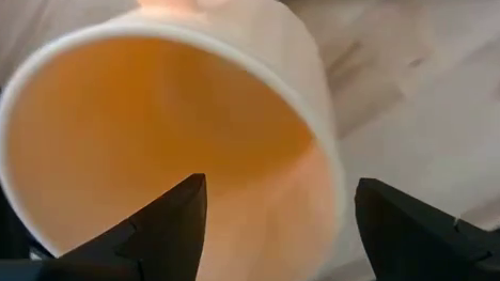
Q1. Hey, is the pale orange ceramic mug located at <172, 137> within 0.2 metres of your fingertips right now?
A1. yes

